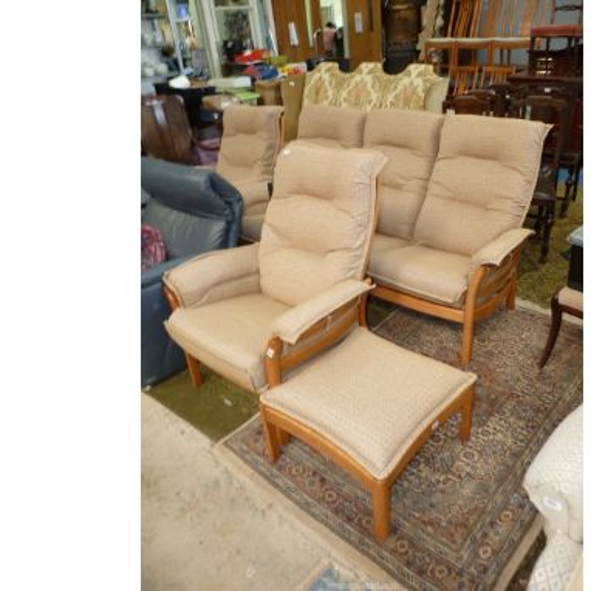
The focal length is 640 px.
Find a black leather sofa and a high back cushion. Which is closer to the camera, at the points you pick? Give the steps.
Black leather sofa: pixel (184, 237), depth ≈ 266.4 cm
High back cushion: pixel (317, 220), depth ≈ 227.1 cm
Comparison: 227.1 < 266.4
Answer: high back cushion
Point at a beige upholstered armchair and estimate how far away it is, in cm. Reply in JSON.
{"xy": [282, 271], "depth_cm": 234.6}
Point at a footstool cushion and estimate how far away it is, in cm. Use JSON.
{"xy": [370, 398], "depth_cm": 183.9}
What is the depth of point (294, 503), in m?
1.965
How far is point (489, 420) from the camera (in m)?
2.205
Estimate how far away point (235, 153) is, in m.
3.393
